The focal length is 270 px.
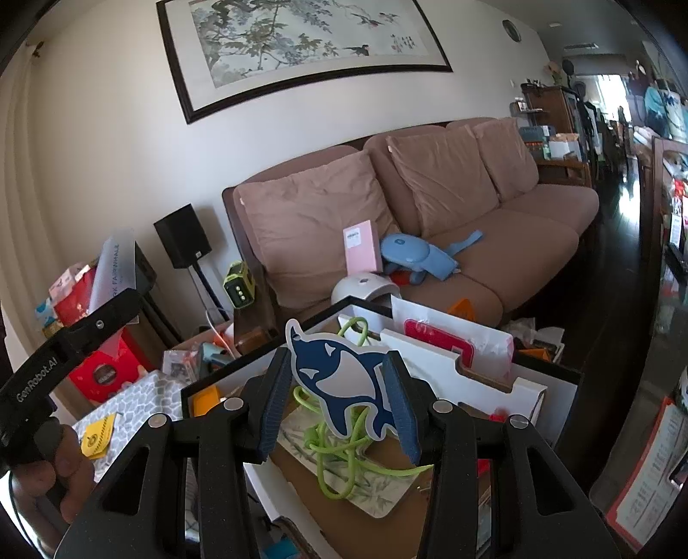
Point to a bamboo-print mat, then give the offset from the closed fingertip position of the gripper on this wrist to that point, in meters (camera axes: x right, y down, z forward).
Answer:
[374,490], offset (0.028, 0.122, 0.029)

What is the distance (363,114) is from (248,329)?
120.8 centimetres

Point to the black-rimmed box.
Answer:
(572,376)

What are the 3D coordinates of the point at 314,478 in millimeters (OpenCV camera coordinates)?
(-21, 174, 192)

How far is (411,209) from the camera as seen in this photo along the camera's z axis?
42.63 inches

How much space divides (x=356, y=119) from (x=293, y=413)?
52.96 inches

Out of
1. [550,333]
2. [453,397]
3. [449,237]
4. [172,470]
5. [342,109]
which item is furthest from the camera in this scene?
[342,109]

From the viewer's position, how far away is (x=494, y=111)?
1.47 meters

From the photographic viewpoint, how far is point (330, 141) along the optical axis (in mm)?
1158

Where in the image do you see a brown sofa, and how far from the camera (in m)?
(495, 241), 0.845 m

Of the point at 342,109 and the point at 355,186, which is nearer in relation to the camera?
the point at 355,186

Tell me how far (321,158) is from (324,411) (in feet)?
3.55

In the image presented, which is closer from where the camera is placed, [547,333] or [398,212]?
[547,333]

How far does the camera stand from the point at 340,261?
89.5cm

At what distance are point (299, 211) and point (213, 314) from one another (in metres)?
0.65

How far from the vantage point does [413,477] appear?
15.6 centimetres

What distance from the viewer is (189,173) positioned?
0.97 meters

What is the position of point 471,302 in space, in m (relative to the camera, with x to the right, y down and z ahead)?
(0.368, 0.046, 0.658)

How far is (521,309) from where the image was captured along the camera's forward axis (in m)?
0.74

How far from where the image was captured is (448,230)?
1070mm
